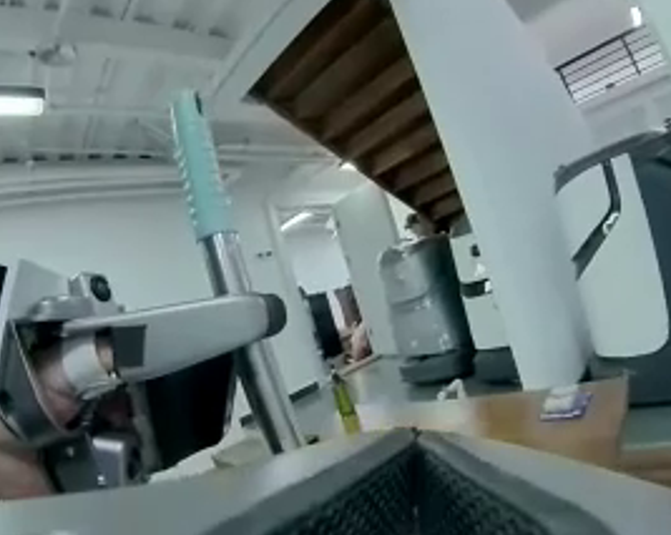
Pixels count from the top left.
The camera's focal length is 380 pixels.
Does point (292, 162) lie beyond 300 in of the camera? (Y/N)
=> N.
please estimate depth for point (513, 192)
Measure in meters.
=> 1.547 m.
